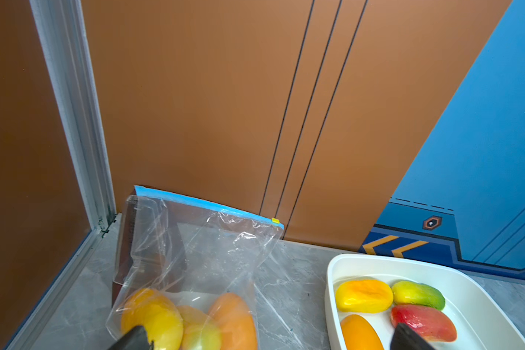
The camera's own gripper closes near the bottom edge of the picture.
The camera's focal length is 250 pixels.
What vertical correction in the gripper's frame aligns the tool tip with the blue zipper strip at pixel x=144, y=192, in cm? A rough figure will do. The TCP, moving up or down in the gripper's frame to center on the blue zipper strip at pixel x=144, y=192, needs to go 5 centimetres down.
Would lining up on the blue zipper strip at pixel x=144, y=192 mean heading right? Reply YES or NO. NO
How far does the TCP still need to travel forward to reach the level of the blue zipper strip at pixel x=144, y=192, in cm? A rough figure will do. The blue zipper strip at pixel x=144, y=192 is 22 centimetres ahead.
